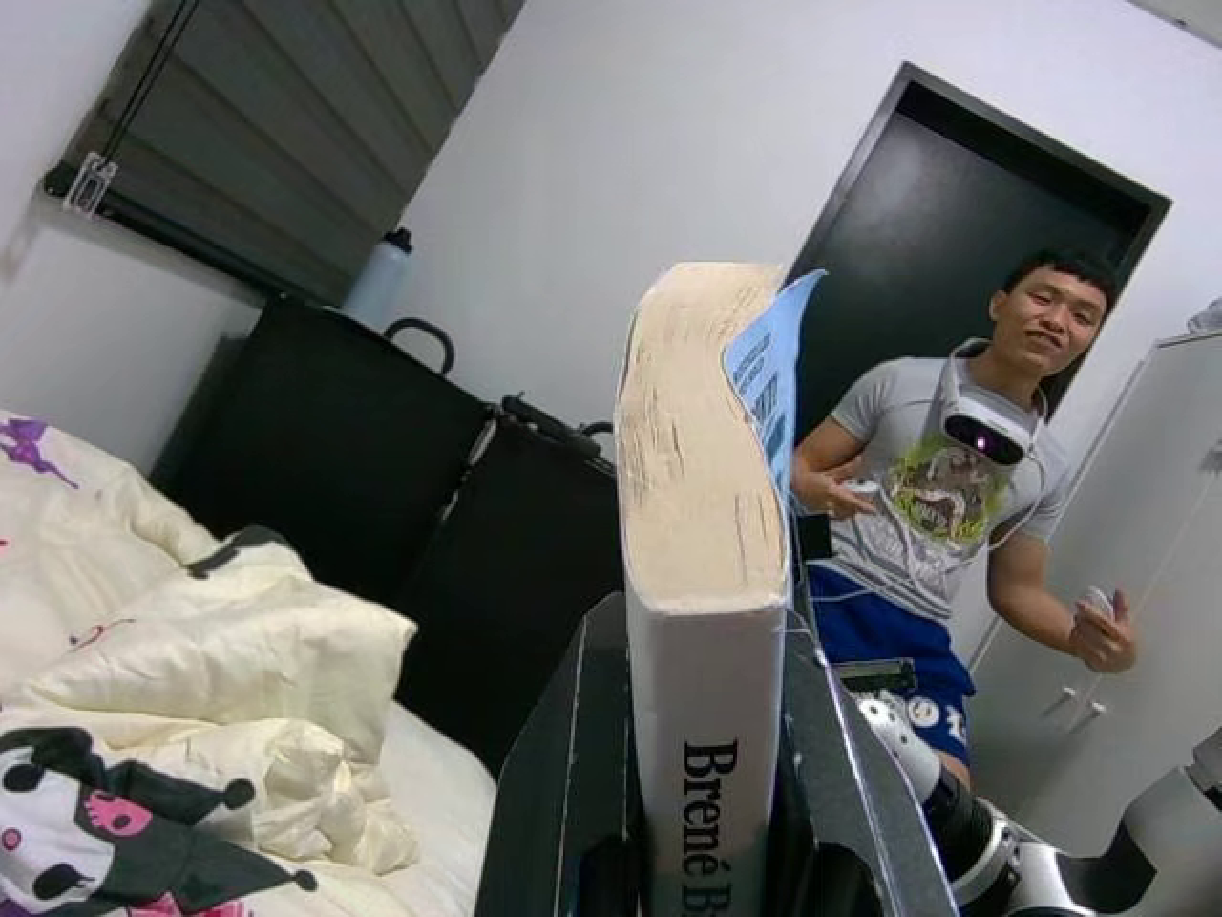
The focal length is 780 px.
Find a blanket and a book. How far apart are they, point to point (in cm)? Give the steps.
Blanket: pixel (197, 692), depth ~ 57.3 cm
Book: pixel (707, 383), depth ~ 8.0 cm
Difference in the image plane ~ 36.3 cm
Depth difference = 57.3 - 8.0 = 49.3 cm
Distance = sqrt(difference in the image plane**2 + depth difference**2) = sqrt(36.3**2 + 49.3**2) = 61.2 cm
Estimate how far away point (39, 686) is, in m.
0.516
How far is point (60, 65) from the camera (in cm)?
89.3
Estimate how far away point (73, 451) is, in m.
0.947
